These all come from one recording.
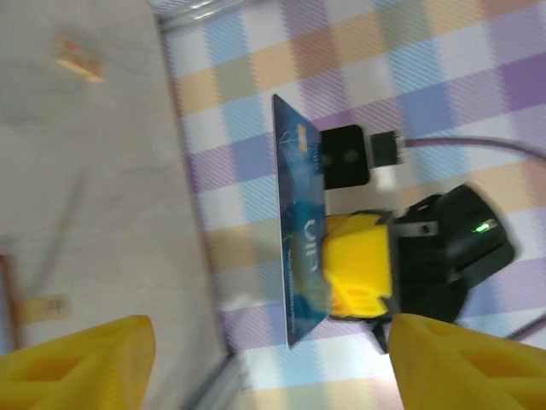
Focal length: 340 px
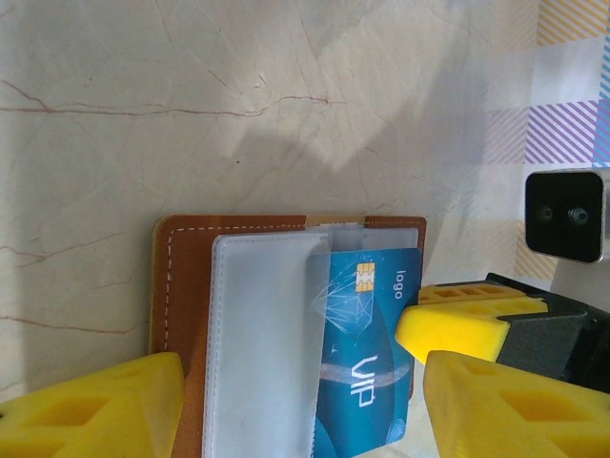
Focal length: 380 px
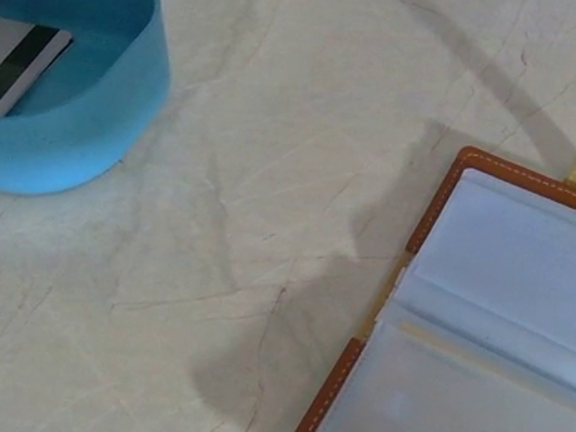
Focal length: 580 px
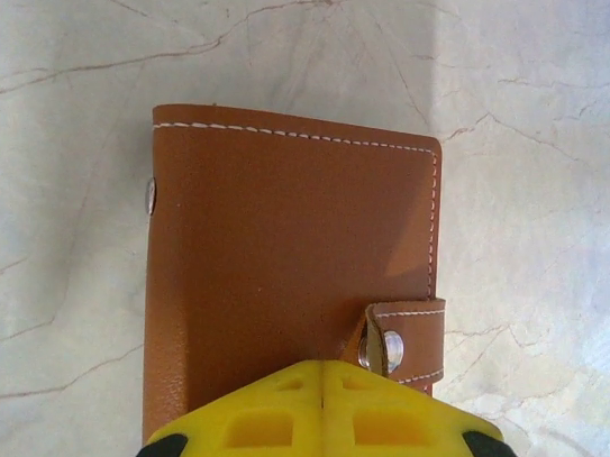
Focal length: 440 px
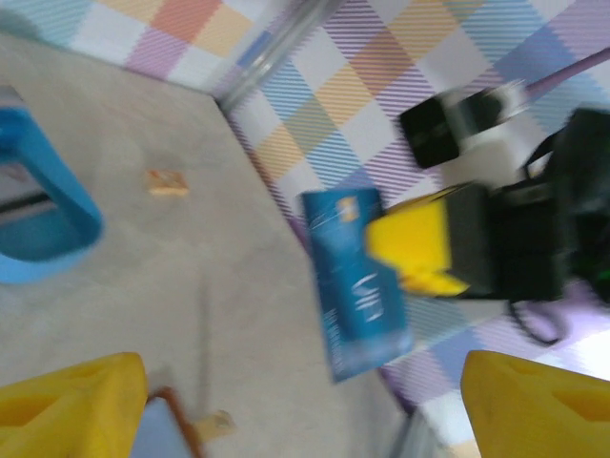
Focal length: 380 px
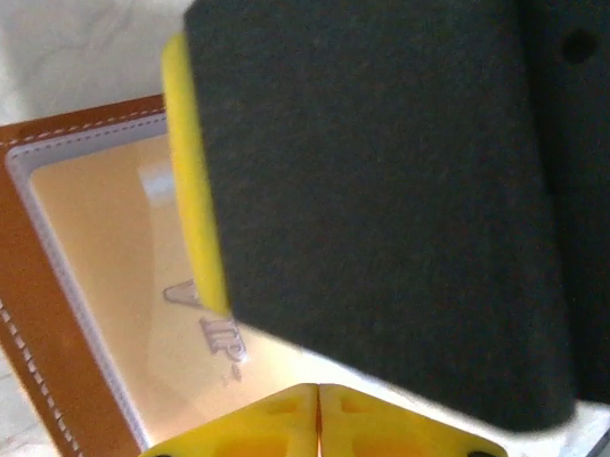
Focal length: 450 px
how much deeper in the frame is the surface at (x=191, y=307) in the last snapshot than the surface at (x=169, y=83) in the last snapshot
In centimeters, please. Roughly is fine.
7

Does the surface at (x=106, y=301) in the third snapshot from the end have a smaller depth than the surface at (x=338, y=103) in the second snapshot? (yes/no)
yes

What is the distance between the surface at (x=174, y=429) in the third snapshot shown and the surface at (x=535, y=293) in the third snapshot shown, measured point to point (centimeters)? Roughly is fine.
12

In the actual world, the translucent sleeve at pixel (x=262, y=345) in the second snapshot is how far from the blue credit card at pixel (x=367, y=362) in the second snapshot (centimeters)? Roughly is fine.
6

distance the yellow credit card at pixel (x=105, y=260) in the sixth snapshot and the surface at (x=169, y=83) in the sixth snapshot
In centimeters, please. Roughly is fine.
7

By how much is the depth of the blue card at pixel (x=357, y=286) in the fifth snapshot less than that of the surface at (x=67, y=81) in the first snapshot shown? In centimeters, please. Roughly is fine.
23

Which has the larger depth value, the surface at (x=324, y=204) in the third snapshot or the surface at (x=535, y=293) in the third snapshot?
surface at (x=324, y=204) in the third snapshot

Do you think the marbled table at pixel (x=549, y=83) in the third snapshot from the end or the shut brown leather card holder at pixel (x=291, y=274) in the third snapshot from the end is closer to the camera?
shut brown leather card holder

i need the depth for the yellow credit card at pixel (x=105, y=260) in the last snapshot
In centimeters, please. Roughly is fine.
11

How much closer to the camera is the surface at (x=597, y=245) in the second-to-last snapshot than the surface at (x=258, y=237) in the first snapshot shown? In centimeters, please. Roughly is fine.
45

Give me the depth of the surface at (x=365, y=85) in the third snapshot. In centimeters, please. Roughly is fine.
27

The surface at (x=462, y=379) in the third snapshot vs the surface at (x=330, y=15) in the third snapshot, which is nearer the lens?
surface at (x=462, y=379) in the third snapshot

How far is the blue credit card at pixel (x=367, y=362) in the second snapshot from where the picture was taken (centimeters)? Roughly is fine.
15

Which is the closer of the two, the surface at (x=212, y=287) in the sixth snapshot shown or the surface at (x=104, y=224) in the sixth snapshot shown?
surface at (x=212, y=287) in the sixth snapshot shown

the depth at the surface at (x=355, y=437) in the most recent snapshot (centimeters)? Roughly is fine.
7

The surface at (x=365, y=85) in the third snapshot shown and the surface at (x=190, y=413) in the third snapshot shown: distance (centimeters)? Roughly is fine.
17

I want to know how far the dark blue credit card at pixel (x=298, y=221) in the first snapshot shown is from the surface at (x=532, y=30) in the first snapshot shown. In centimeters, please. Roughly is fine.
73

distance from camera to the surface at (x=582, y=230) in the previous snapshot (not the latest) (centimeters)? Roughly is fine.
26

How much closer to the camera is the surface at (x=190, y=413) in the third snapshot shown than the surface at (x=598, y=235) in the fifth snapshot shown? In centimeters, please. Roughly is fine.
9

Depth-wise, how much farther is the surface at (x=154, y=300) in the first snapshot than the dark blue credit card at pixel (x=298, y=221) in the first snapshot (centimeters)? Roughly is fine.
34

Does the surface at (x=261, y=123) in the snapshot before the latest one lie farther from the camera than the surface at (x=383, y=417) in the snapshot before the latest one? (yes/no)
yes

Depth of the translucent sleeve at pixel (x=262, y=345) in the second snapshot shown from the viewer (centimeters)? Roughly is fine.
11

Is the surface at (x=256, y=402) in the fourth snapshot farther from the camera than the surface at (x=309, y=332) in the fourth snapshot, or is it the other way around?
surface at (x=309, y=332) in the fourth snapshot

